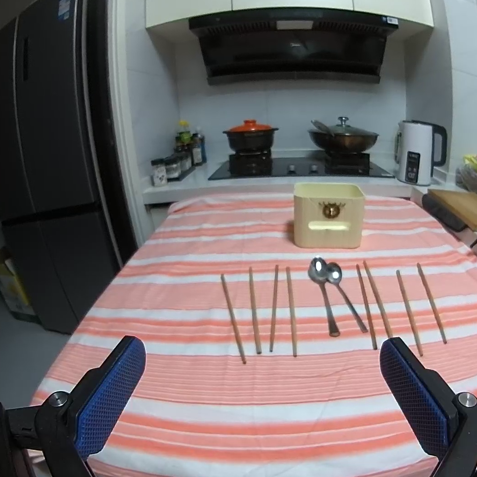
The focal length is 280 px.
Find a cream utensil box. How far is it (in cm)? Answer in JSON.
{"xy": [327, 211], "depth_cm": 60.3}
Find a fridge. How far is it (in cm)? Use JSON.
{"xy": [42, 168], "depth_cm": 91.2}
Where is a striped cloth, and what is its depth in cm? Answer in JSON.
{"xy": [279, 431], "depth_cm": 27.1}
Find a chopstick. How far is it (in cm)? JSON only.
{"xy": [423, 279], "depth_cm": 50.6}
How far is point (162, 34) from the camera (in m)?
0.974
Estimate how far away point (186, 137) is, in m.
1.306
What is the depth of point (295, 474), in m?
0.221
